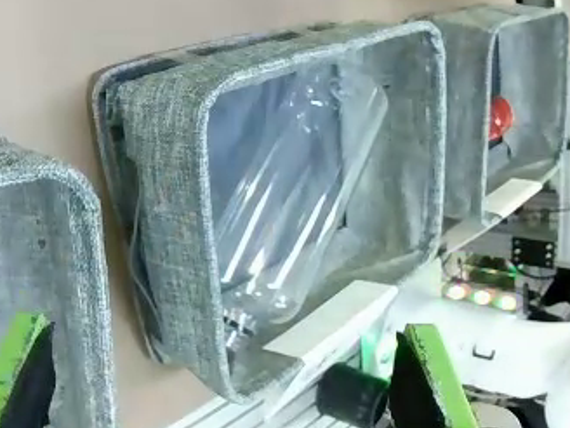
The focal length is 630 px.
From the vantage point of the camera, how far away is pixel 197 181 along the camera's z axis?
1.115 ft

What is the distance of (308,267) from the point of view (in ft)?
1.862

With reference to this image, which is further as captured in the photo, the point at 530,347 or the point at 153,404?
the point at 530,347

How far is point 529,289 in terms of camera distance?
2036mm

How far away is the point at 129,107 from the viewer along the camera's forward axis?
368mm

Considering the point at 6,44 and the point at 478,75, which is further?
the point at 478,75

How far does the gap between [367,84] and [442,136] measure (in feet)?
0.273

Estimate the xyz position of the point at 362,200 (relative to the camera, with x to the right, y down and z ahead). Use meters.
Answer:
(0.075, -0.012, 0.607)

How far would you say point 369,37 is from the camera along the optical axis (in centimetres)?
43.7

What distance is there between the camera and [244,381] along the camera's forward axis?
0.433 metres

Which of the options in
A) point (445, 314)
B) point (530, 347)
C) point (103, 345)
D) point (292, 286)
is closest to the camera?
point (103, 345)

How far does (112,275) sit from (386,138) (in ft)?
0.955

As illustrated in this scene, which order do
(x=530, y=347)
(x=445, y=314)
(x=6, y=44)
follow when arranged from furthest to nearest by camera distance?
(x=445, y=314) > (x=530, y=347) > (x=6, y=44)

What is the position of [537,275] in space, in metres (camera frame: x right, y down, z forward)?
(0.852, 0.211, 2.002)

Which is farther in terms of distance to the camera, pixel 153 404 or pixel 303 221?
pixel 303 221

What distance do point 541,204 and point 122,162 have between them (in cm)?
183.1

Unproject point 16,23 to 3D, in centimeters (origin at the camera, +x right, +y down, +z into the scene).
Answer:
(-16.0, -11.5, 34.3)

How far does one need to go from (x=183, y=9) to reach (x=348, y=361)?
2.059 ft

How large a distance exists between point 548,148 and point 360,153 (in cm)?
40.9

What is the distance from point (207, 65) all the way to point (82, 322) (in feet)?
0.594

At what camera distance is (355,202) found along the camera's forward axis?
60.6 cm

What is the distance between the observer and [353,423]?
0.864 m

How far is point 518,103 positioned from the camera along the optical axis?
33.79 inches
